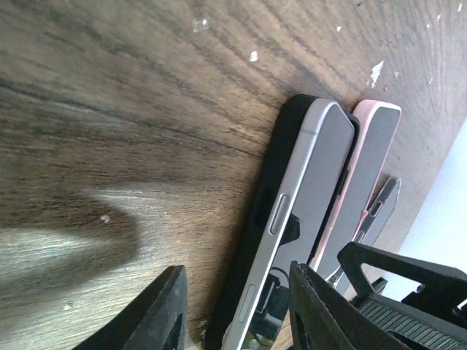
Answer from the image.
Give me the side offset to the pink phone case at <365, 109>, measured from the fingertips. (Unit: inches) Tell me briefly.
Estimate: 3.1 in right.

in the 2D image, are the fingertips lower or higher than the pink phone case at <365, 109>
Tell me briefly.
In the 2D image, the fingertips appear lower than the pink phone case at <365, 109>.

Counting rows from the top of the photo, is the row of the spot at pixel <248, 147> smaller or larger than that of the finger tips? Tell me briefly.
The row number is smaller for the spot at pixel <248, 147>.

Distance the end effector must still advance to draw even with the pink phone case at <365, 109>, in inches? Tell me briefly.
4.0 in or so.

